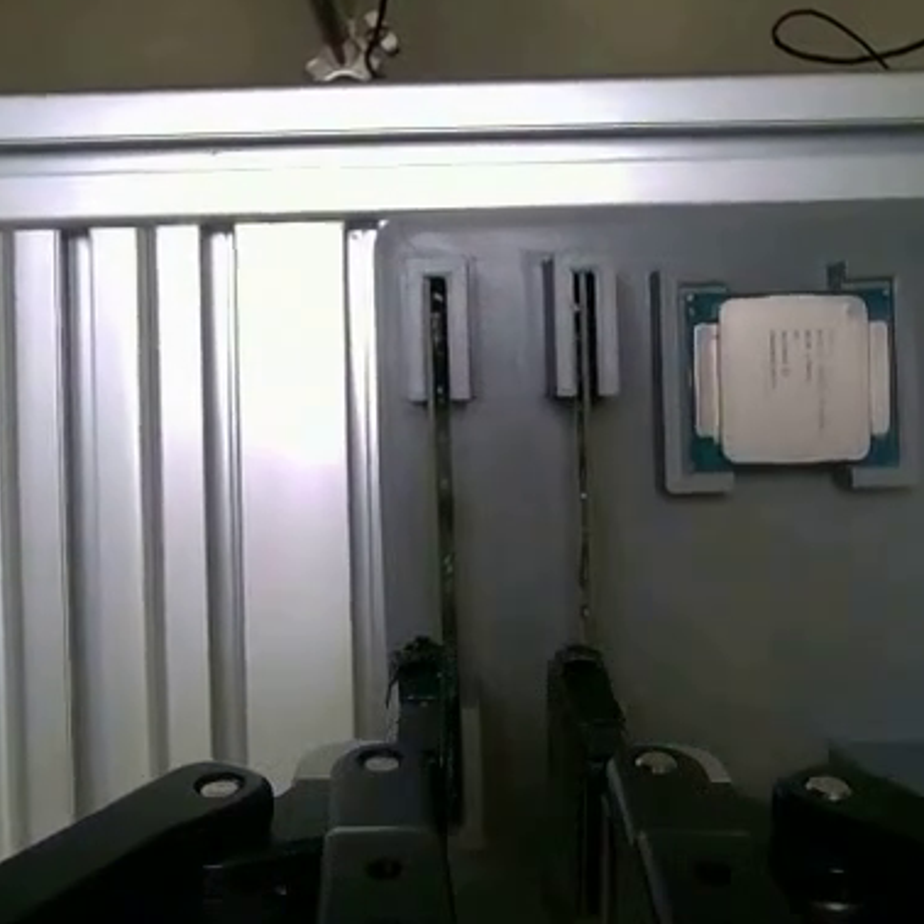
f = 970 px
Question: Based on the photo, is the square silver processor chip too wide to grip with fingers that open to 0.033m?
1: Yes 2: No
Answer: 1

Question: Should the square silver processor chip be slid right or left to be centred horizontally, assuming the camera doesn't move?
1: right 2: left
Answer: 2

